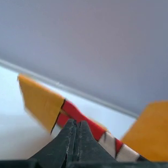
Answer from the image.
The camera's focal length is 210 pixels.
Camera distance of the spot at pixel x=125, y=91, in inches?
33.3
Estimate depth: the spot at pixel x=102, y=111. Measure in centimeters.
85.2
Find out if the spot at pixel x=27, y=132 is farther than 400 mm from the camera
yes
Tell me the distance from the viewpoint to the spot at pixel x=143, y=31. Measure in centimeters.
65.6
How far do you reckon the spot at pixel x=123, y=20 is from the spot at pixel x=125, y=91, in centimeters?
30.8
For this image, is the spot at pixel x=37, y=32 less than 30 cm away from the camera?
no
